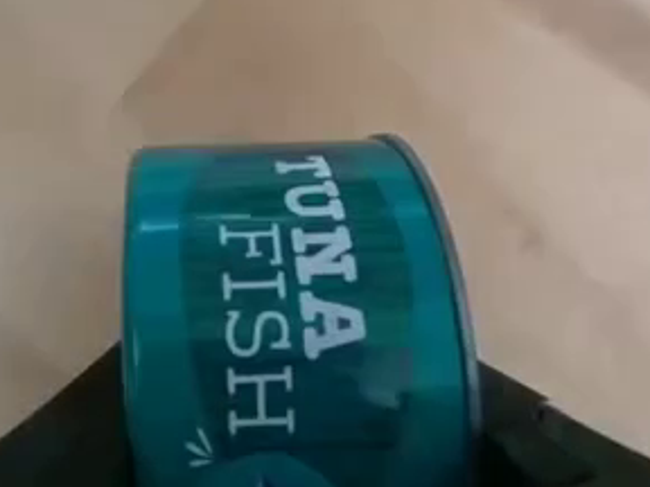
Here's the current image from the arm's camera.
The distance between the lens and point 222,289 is 7.6 cm.
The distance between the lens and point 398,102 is 15.3 cm.
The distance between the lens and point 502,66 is 16.0 cm.
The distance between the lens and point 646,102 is 17.1 cm.
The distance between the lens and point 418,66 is 15.5 cm.
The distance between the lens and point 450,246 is 8.6 cm.
